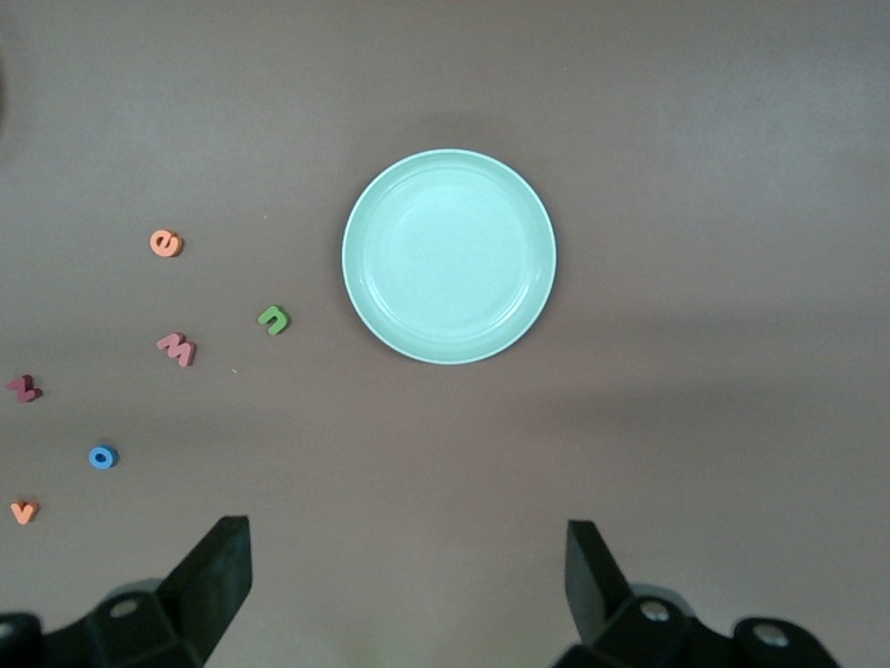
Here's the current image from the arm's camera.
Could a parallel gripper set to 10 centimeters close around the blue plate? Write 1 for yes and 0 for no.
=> 0
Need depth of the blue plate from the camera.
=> Approximately 51.7 centimeters
